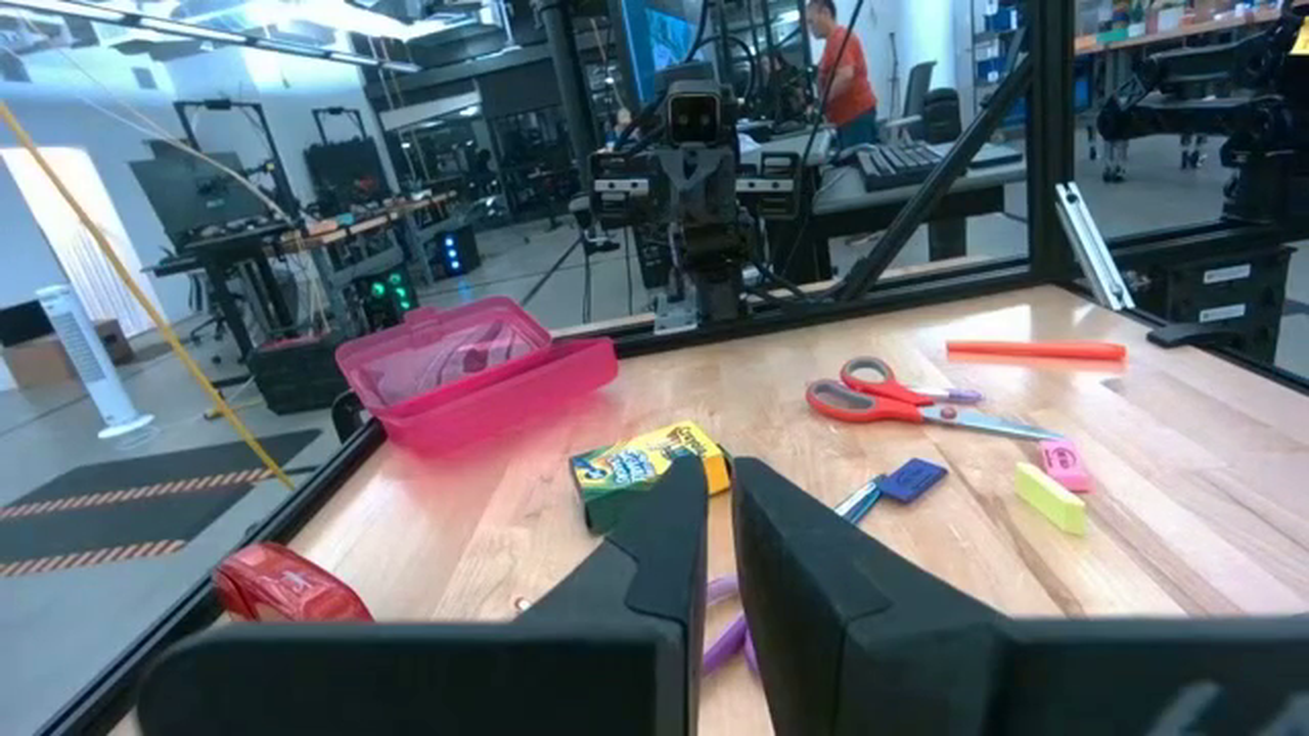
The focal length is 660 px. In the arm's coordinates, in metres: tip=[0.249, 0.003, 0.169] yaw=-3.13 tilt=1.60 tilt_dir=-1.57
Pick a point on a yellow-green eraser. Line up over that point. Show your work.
Yellow-green eraser: at (1060, 508)
Where the gripper would land: below the image
Error right in the image ≈ 0.168 m
Error up in the image ≈ 0.201 m
Image right, in the arm's axes = (cos(yaw), sin(yaw)) = (cos(-3.13), sin(-3.13)) = (-1.000, -0.012)
Image up, in the arm's axes = (-sin(yaw), cos(yaw)) = (0.012, -1.000)
Move = error right × image right + error up × image up = 0.168 × (-1.000, -0.012) + 0.201 × (0.012, -1.000) = (-0.166, -0.203) m
Goal = tip + move = (0.249, 0.003) + (-0.166, -0.203) = (0.083, -0.200) m
Length of the move = √((-0.166)² + (-0.203)²) = 0.262 m
Lined up before the move (within 0.02 m)? 0.262 ≥ 0.02, so no
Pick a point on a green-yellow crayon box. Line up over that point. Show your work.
Green-yellow crayon box: at (620, 469)
Where the gripper would land: below the image
Error right in the image ≈ -0.064 m
Error up in the image ≈ 0.307 m
Image right, in the arm's axes = (cos(yaw), sin(yaw)) = (cos(-3.13), sin(-3.13)) = (-1.000, -0.012)
Image up, in the arm's axes = (-sin(yaw), cos(yaw)) = (0.012, -1.000)
Move = error right × image right + error up × image up = -0.064 × (-1.000, -0.012) + 0.307 × (0.012, -1.000) = (0.068, -0.306) m
Goal = tip + move = (0.249, 0.003) + (0.068, -0.306) = (0.317, -0.303) m
Length of the move = √(0.068² + (-0.306)²) = 0.313 m
Lined up before the move (within 0.02 m)? 0.313 ≥ 0.02, so no
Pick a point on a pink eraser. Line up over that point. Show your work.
Pink eraser: at (1060, 458)
Where the gripper would land: below the image
Error right in the image ≈ 0.198 m
Error up in the image ≈ 0.253 m
Image right, in the arm's axes = (cos(yaw), sin(yaw)) = (cos(-3.13), sin(-3.13)) = (-1.000, -0.012)
Image up, in the arm's axes = (-sin(yaw), cos(yaw)) = (0.012, -1.000)
Move = error right × image right + error up × image up = 0.198 × (-1.000, -0.012) + 0.253 × (0.012, -1.000) = (-0.195, -0.255) m
Goal = tip + move = (0.249, 0.003) + (-0.195, -0.255) = (0.054, -0.252) m
Length of the move = √((-0.195)² + (-0.255)²) = 0.321 m
Lined up before the move (within 0.02 m)? 0.321 ≥ 0.02, so no
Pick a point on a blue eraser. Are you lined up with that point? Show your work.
Blue eraser: at (907, 483)
Where the gripper would land: below the image
Error right in the image ≈ 0.109 m
Error up in the image ≈ 0.258 m
Image right, in the arm's axes = (cos(yaw), sin(yaw)) = (cos(-3.13), sin(-3.13)) = (-1.000, -0.012)
Image up, in the arm's axes = (-sin(yaw), cos(yaw)) = (0.012, -1.000)
Move = error right × image right + error up × image up = 0.109 × (-1.000, -0.012) + 0.258 × (0.012, -1.000) = (-0.106, -0.259) m
Goal = tip + move = (0.249, 0.003) + (-0.106, -0.259) = (0.143, -0.256) m
Length of the move = √((-0.106)² + (-0.259)²) = 0.280 m
Lined up (within 0.02 m)? 0.280 ≥ 0.02, so no
